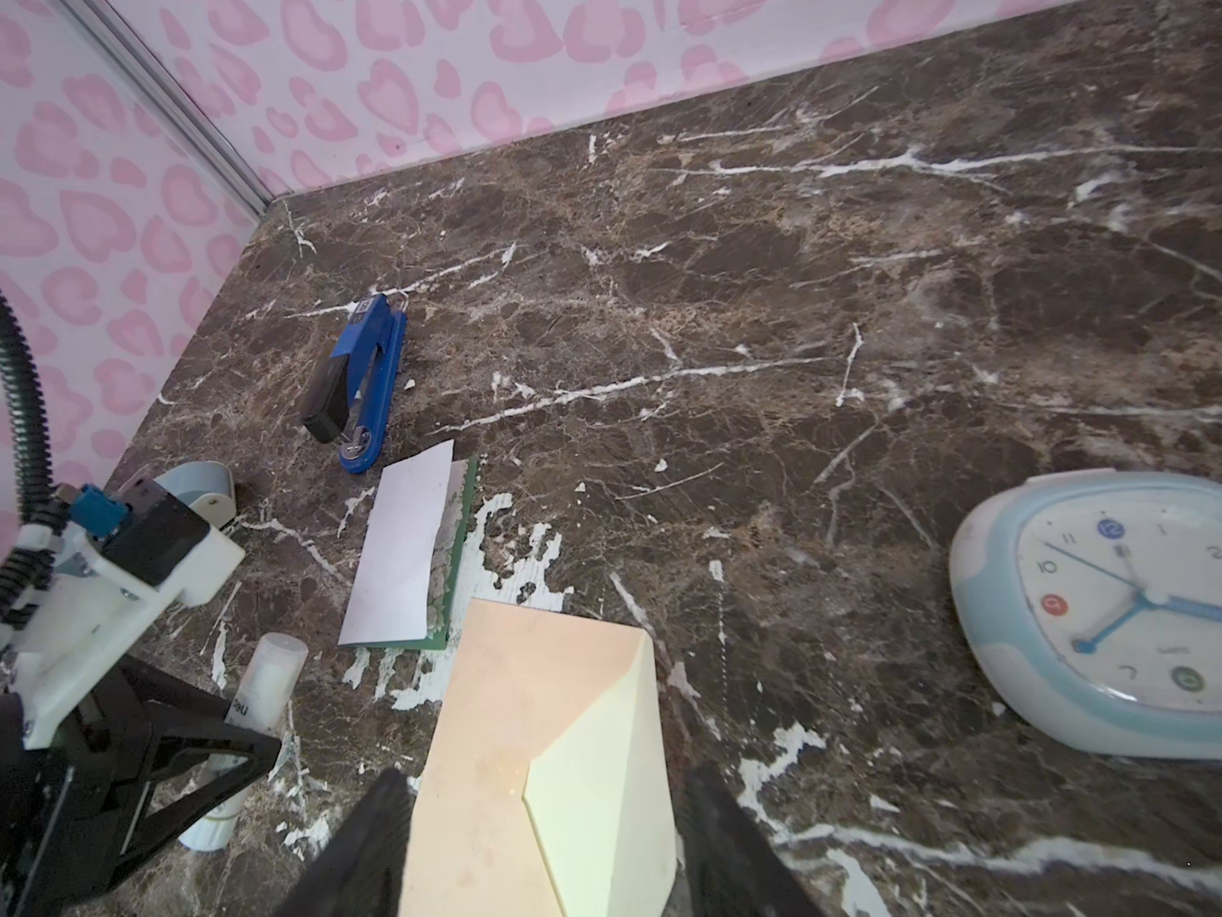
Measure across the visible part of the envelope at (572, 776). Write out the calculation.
Actual size: about 13.2 cm
Edge pixels: (428, 756), (667, 790)
Size in the image = sqrt((667 - 428)^2 + (790 - 756)^2) = 241 px
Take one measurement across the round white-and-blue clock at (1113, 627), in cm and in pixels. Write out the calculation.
Actual size: about 9.9 cm
Edge pixels: (1113, 471), (1113, 753)
Size in the image = 753 - 471 = 282 px
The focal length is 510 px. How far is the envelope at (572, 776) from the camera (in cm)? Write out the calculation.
Distance = focal length * actual size / size in the image = 510 * 13.2 / 241 = 27.9 cm
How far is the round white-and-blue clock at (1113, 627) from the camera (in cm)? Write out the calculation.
Distance = focal length * actual size / size in the image = 510 * 9.9 / 282 = 17.9 cm
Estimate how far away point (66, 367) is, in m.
0.584
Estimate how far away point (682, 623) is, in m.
0.271
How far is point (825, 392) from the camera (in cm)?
29.6
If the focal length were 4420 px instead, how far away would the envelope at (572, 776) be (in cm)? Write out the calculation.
Distance = focal length * actual size / size in the image = 4420 * 13.2 / 241 = 242.1 cm
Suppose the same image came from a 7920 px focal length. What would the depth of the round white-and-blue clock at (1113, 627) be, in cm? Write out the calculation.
Distance = focal length * actual size / size in the image = 7920 * 9.9 / 282 = 278.0 cm
